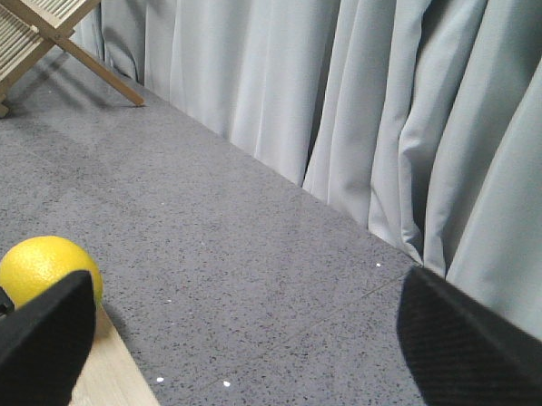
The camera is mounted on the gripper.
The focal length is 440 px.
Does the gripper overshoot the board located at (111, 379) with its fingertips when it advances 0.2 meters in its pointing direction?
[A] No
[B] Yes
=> [B]
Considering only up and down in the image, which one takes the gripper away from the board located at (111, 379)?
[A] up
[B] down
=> [A]
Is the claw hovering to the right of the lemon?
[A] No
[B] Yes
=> [B]
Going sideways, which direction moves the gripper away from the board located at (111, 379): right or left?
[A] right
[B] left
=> [A]
